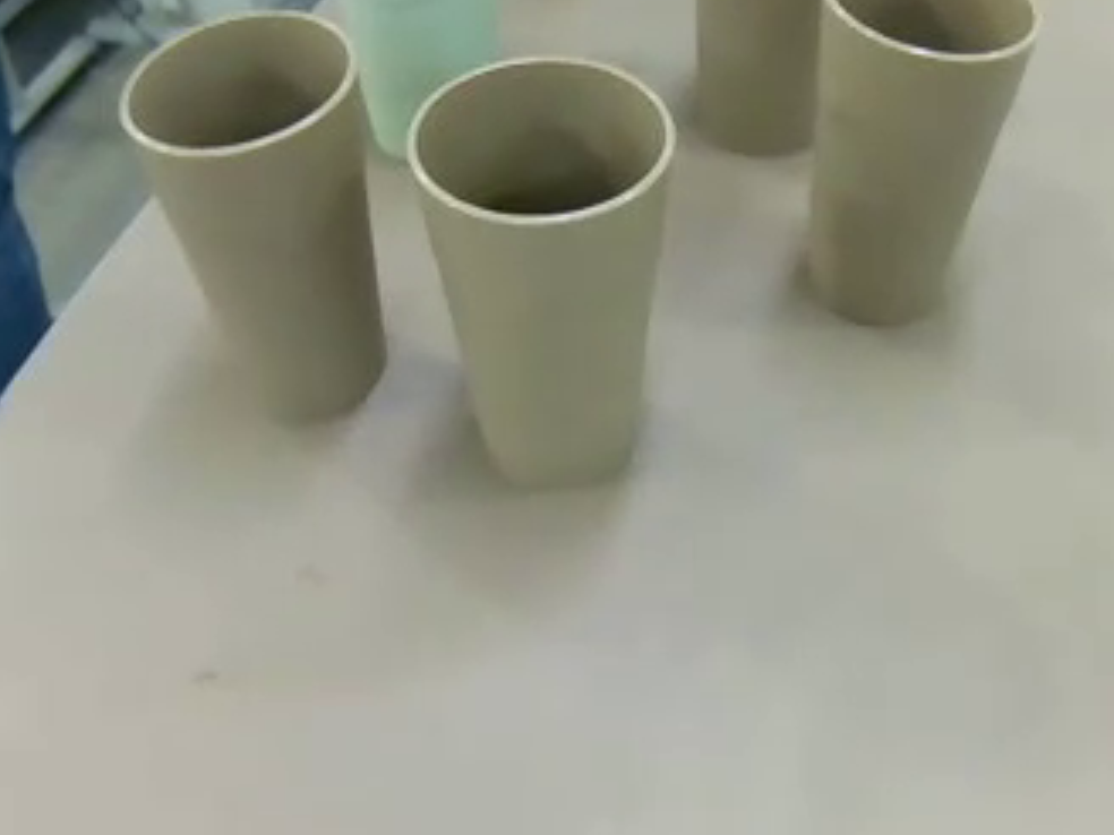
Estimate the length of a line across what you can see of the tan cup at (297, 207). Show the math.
True size ≈ 7.2 cm
Endpoints: (189, 255), (366, 178)
Apparent size = sqrt((366 - 189)^2 + (255 - 178)^2) = 193 px
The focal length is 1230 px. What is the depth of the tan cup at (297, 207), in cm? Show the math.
Distance from the camera = focal length * true size / apparent size = 1230 * 7.2 / 193 = 45.9 cm
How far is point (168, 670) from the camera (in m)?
0.463
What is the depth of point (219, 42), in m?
0.435
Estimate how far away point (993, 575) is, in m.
0.482
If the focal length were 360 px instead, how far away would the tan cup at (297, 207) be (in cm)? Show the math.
Distance from the camera = focal length * true size / apparent size = 360 * 7.2 / 193 = 13.4 cm
